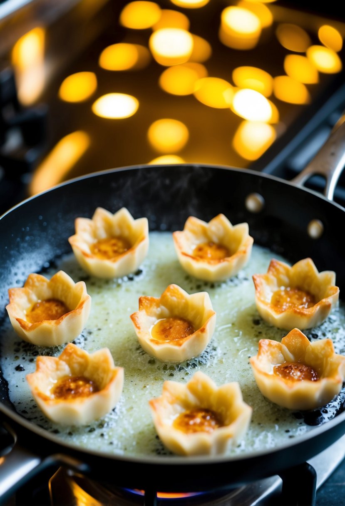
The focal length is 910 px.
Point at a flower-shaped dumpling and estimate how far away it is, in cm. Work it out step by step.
Location: (200, 416)
Edge pixels: (152, 414), (251, 417)
Size in pixels = √((251 − 152)² + (417 − 414)²) = 99 px
Actual size ≈ 5.3 cm
Distance from the camera = focal length × actual size ÷ size in pixels = 910 × 5.3 ÷ 99 = 48.7 cm
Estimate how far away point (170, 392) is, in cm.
49.6
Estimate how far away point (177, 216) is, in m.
0.675
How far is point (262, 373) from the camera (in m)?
0.506
